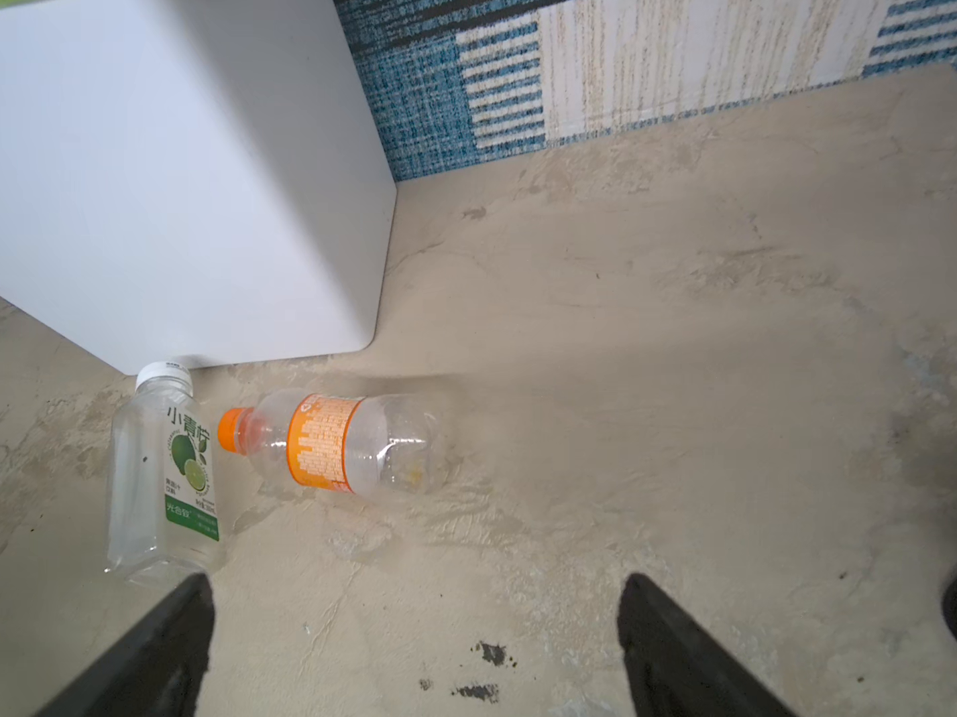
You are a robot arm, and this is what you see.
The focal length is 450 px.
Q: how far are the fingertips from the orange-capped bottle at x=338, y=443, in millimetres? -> 176 mm.
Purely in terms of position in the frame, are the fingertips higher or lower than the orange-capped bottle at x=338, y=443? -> Lower.
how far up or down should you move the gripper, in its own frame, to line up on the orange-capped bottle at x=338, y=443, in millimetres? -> Down 76 mm.
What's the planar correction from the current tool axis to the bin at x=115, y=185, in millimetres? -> Left 162 mm / up 52 mm.
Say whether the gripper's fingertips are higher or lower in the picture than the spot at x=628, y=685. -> Higher.
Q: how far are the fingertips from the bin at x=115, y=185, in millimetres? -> 262 mm.
